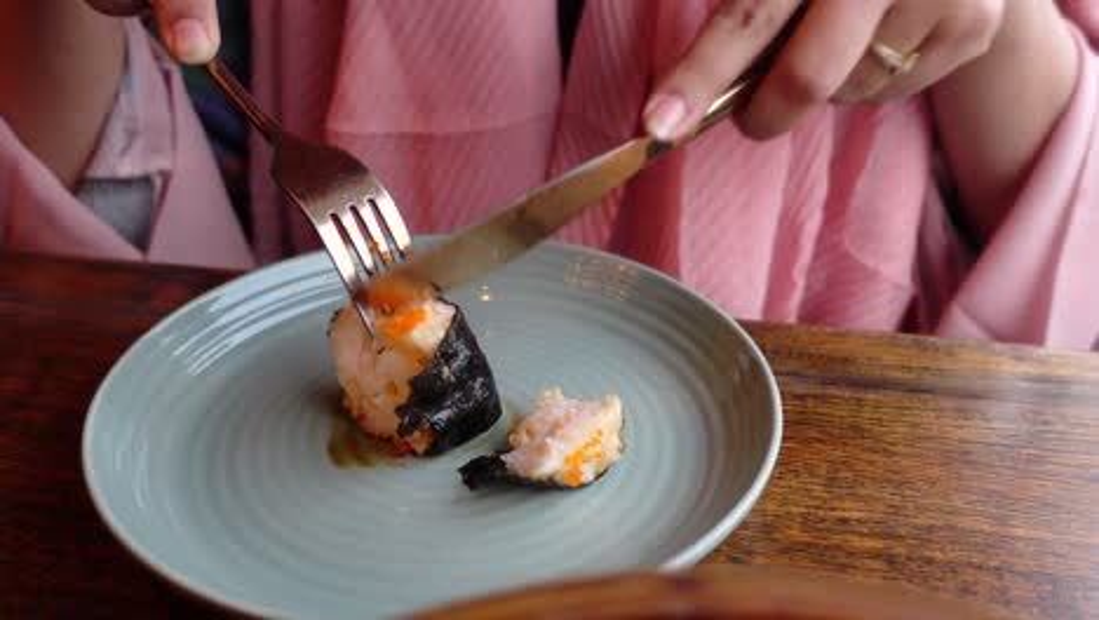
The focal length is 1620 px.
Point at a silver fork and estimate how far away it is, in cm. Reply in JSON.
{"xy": [329, 196], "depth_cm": 50.4}
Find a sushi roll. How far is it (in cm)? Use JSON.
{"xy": [414, 372], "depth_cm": 48.8}
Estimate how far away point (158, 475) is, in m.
0.466
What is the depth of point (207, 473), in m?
0.469
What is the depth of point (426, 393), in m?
0.479
